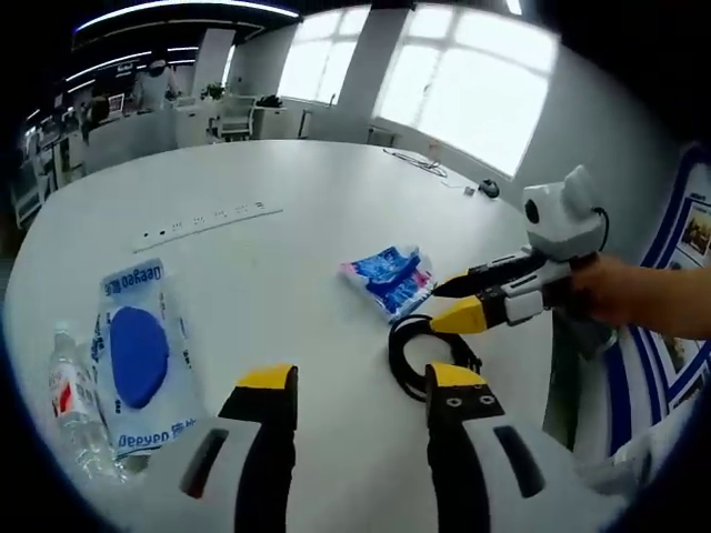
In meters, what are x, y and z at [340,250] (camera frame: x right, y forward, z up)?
(-0.034, 0.372, 0.022)

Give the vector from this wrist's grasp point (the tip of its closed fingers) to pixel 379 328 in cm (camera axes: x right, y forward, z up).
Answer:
(2.3, 14.8, -2.6)

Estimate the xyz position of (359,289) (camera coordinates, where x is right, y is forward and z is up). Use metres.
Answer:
(-0.003, 0.315, -0.034)

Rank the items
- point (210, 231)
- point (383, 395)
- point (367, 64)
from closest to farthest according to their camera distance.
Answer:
point (383, 395)
point (210, 231)
point (367, 64)

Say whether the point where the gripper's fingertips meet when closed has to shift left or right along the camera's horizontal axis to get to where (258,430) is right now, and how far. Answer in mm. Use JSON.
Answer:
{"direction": "left", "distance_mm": 29}

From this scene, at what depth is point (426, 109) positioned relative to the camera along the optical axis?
79.93 inches

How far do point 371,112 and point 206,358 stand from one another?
2.910 m

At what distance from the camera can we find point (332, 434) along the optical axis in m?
0.161

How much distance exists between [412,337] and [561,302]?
0.587ft

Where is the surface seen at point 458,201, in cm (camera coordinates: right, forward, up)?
(39.3, 87.5, 25.5)

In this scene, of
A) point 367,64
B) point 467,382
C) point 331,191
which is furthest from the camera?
point 367,64

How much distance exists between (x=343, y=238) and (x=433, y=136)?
2.270 m

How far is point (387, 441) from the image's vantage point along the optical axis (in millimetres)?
167

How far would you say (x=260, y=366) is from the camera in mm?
191

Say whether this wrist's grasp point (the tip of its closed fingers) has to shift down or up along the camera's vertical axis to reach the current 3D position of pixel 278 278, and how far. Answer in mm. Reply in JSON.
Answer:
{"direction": "up", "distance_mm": 32}

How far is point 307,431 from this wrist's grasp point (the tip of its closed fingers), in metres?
0.107

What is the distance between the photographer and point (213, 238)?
0.303 m

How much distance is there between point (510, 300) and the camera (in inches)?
6.14

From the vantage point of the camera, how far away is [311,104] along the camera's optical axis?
113.88 inches

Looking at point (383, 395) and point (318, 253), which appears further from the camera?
point (318, 253)

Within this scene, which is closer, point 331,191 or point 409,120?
point 331,191

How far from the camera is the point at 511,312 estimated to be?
15.5 centimetres

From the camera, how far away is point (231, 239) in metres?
0.314

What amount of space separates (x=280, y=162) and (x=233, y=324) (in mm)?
574

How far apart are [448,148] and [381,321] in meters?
2.270

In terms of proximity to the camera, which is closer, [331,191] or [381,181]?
[331,191]

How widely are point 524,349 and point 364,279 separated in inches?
11.86
